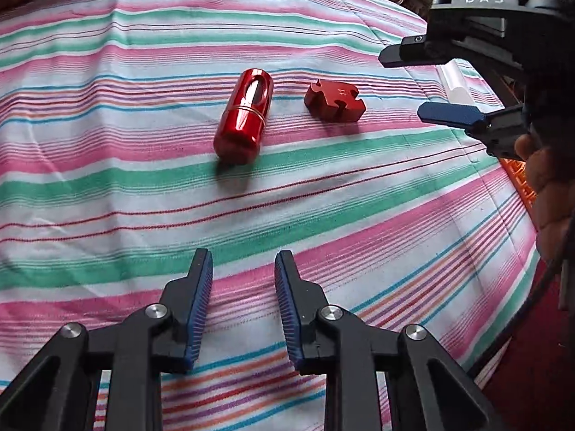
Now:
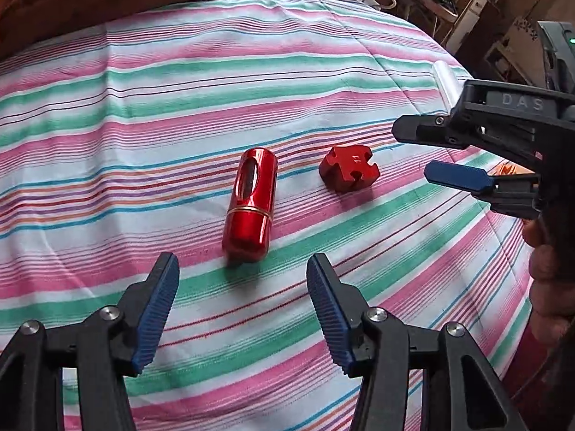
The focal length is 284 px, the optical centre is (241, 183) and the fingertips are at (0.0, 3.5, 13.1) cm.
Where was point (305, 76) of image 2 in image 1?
[298, 31]
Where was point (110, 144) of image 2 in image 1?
[107, 60]
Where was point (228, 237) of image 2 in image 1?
[220, 131]
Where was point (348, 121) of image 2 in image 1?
[338, 69]
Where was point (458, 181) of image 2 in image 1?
[447, 117]
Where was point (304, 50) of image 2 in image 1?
[301, 12]
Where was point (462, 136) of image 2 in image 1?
[440, 44]
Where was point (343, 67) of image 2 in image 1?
[337, 30]
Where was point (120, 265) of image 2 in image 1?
[95, 151]
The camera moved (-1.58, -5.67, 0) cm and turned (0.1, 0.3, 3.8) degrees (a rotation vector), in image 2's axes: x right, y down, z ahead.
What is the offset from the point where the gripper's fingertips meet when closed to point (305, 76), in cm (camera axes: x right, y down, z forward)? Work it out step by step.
Same point in image 1: (298, 31)
Lens distortion: too large to triangulate
Estimated depth ≈ 26.8 cm
Right of the camera ≈ 6.4 cm
Down from the camera ≈ -10.9 cm
From the fingertips = (right, down, depth) − fingertips = (6.4, -10.9, 26.8) − (0.0, 3.5, 13.1) = (6.4, -14.4, 13.7) cm
Would the fingertips close on that exact spot? no
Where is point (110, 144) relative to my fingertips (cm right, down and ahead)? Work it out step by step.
Same point in image 1: (107, 60)
Lens distortion: too large to triangulate
Estimated depth ≈ 17.7 cm
Right of the camera ≈ -8.9 cm
Down from the camera ≈ -2.6 cm
From the fingertips = (right, down, depth) − fingertips = (-8.9, -2.6, 17.7) − (0.0, 3.5, 13.1) = (-8.9, -6.1, 4.6) cm
Would the fingertips close on that exact spot? no
